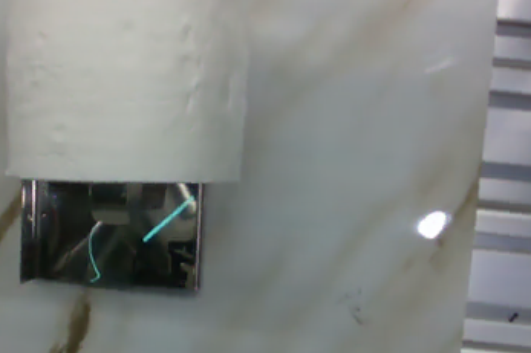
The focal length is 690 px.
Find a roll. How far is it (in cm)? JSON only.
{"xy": [126, 61], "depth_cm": 28.1}
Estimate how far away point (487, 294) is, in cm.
39.7
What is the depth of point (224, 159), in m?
0.315
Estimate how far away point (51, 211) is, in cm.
39.3
